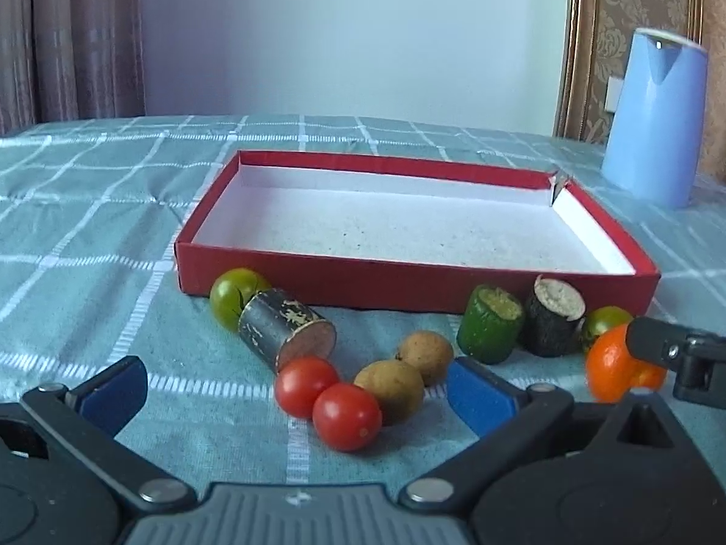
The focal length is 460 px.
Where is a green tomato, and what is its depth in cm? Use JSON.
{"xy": [236, 293], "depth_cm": 22.0}
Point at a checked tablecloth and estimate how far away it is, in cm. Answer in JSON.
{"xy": [5, 242], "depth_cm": 30.7}
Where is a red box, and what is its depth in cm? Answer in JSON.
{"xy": [421, 284], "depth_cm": 24.2}
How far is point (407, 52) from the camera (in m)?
1.100
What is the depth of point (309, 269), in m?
0.243
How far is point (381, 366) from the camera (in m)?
0.178
